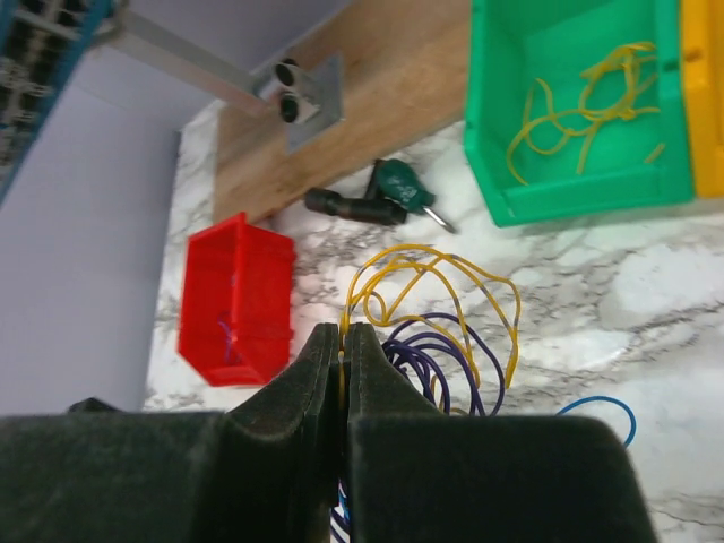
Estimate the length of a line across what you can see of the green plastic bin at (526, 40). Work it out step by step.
Physical size ≈ 12.0 cm
Opposite edges: (466, 114), (681, 97)
Size in the image = √((681 - 466)² + (114 - 97)²) = 216 px
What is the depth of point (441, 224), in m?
0.38
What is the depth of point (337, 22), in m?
0.53
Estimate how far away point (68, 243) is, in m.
0.71
